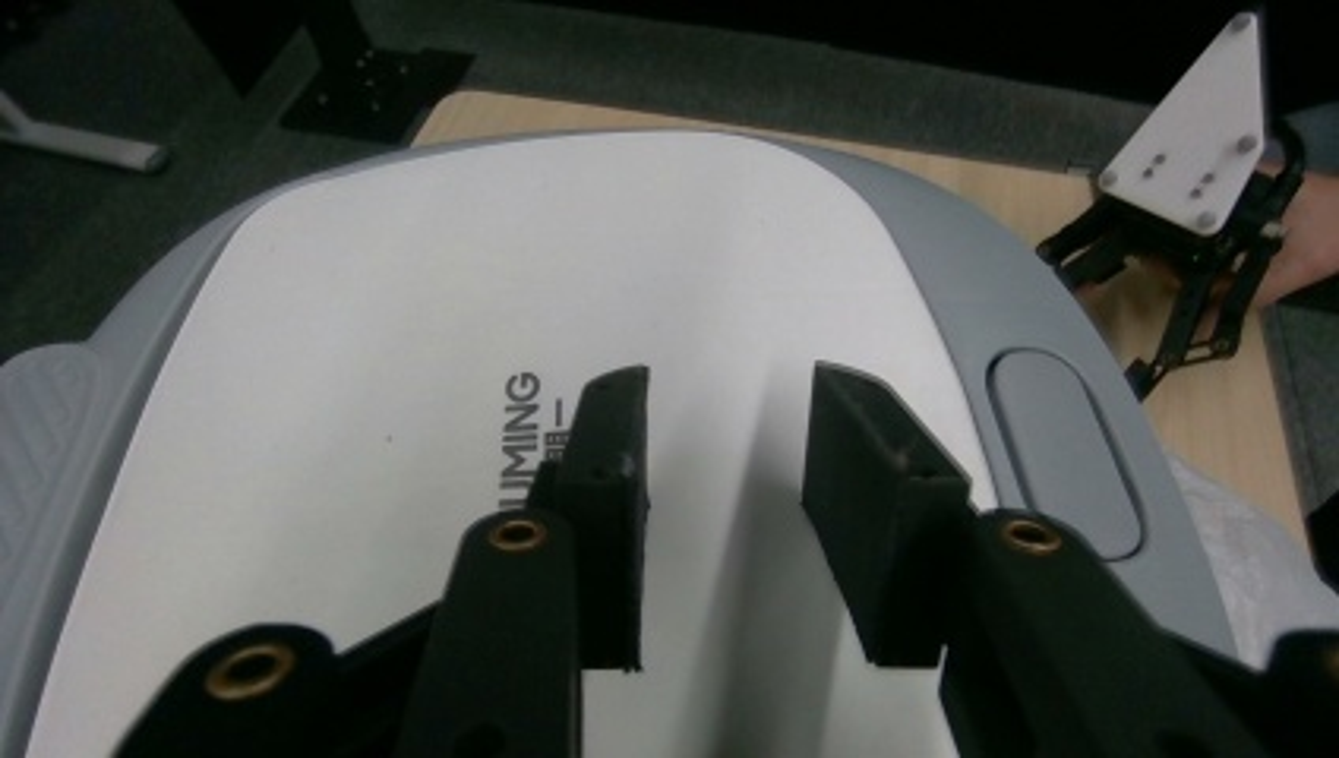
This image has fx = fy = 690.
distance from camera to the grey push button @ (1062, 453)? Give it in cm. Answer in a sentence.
From the lens, the grey push button @ (1062, 453) is about 12.1 centimeters away.
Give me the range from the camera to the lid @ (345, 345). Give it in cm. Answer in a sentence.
The distance between the lens and the lid @ (345, 345) is 13.7 centimeters.
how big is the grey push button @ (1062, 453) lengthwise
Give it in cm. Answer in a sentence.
The overall length of the grey push button @ (1062, 453) works out to 3.8 centimeters.
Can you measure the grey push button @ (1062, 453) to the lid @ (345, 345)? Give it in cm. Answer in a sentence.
The direct distance between the grey push button @ (1062, 453) and the lid @ (345, 345) works out to 13.7 centimeters.
